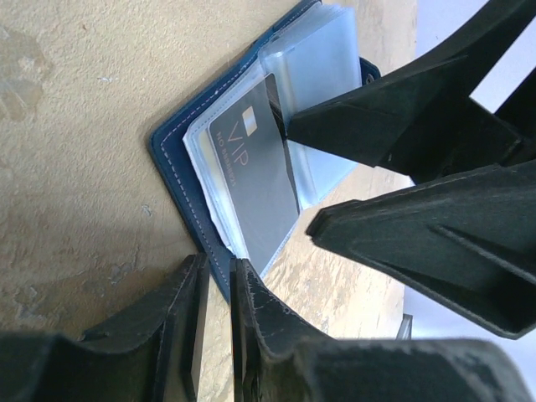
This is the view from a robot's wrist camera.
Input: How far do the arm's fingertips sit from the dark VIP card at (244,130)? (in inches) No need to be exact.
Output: 2 in
